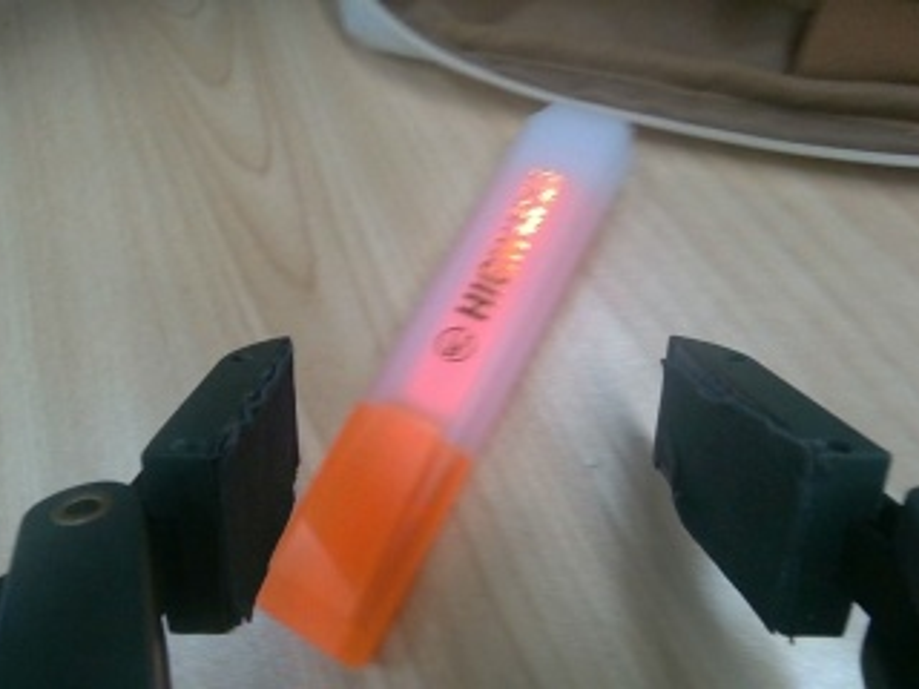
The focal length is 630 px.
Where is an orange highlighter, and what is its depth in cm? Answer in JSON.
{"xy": [449, 388], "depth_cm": 11.4}
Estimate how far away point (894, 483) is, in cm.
10.6
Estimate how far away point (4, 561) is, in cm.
12.9
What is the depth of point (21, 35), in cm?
21.1
